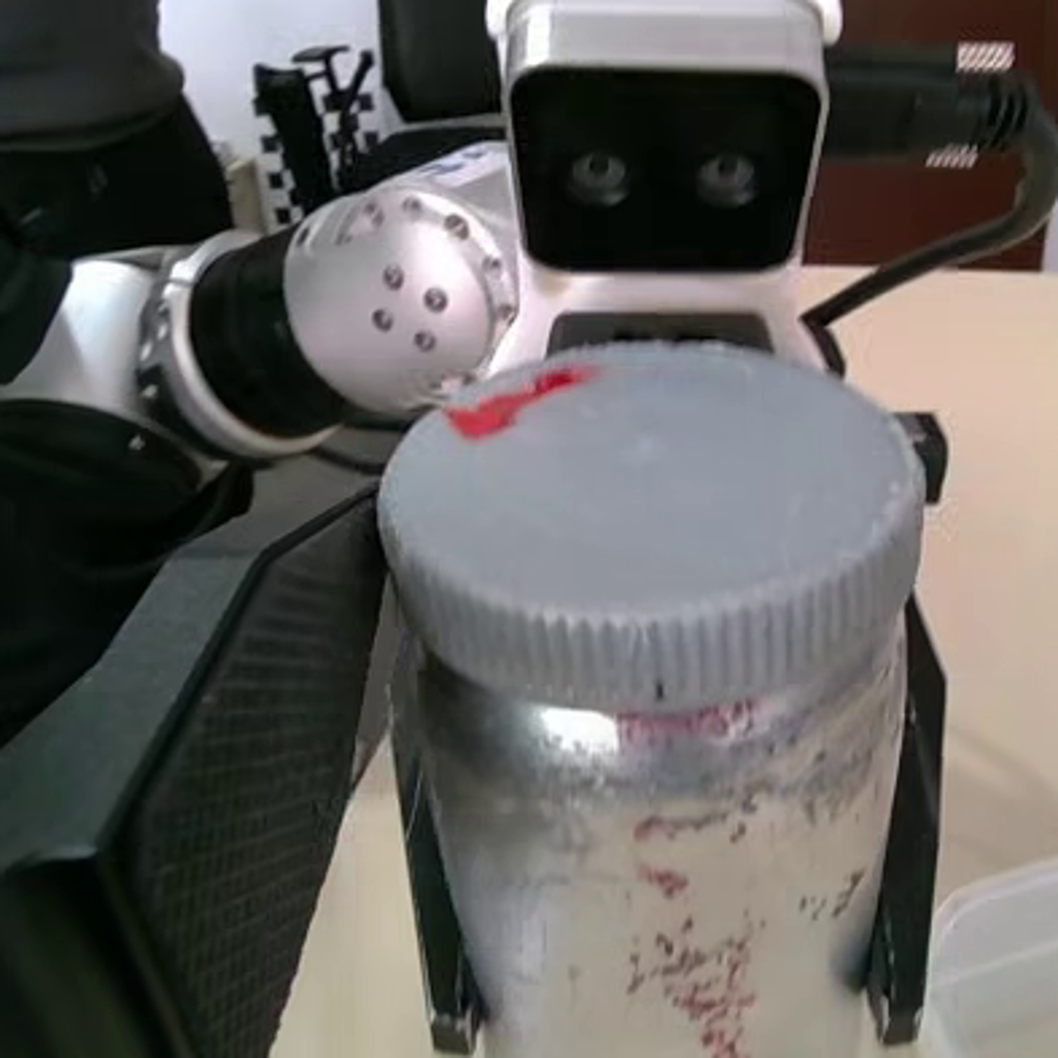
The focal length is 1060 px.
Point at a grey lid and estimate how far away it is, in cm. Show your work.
Position in the image: (631, 526)
Opposite edges: (383, 527), (919, 527)
Apparent size = 919 - 383 = 536 px
Real size: about 4.3 cm
Depth = focal length * real size / apparent size = 1060 * 4.3 / 536 = 8.5 cm
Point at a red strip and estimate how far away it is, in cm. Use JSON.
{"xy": [488, 418], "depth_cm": 9.9}
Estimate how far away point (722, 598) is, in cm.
7.3
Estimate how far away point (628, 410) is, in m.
0.10
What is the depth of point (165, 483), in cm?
30.3
